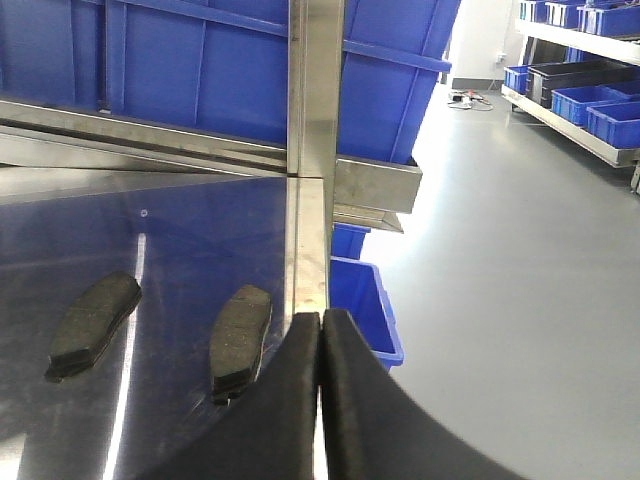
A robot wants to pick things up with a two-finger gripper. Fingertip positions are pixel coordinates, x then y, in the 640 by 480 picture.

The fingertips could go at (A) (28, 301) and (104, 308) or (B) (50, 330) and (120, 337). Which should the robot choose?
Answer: B

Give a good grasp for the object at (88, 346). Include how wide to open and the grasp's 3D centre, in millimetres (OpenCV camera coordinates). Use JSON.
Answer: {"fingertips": [[56, 316], [136, 322]], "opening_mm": 58, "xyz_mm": [-163, 69, 365]}

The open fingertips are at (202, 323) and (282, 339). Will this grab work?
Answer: Yes

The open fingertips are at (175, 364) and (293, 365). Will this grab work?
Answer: Yes

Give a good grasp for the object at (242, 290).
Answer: [[200, 335], [280, 342]]

